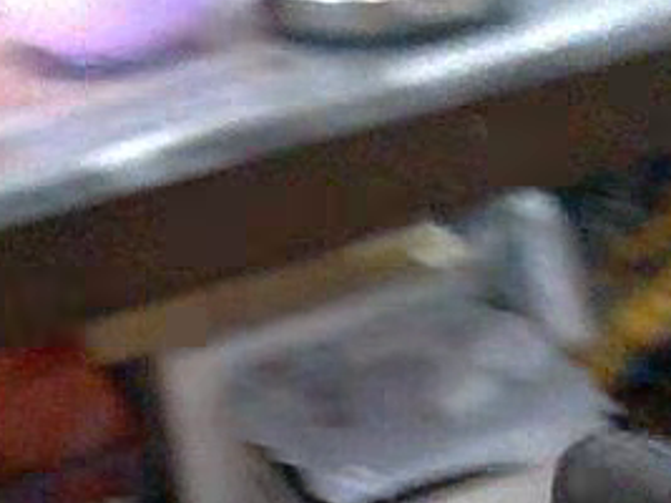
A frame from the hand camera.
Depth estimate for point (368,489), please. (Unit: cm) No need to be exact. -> 88 centimeters.
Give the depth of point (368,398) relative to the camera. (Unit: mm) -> 976 millimeters.
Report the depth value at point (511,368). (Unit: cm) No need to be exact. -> 100 centimeters.
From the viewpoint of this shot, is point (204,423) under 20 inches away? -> No.
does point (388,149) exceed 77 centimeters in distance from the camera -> No.
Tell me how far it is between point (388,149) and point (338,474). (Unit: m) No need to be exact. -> 0.49 meters.
